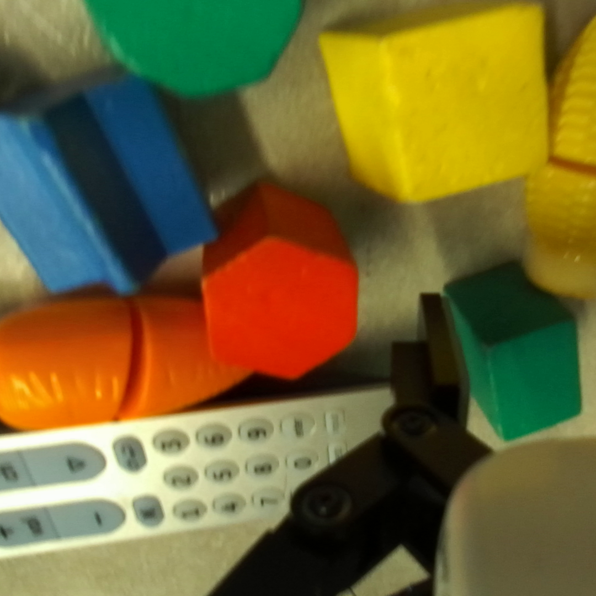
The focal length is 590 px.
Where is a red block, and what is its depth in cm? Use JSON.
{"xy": [282, 293], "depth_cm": 13.6}
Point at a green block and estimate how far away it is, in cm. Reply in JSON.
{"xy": [520, 358], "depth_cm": 16.7}
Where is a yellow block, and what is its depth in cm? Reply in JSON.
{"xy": [445, 105], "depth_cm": 13.5}
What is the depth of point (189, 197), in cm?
13.2
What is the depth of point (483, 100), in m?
0.136
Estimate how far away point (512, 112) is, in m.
0.139
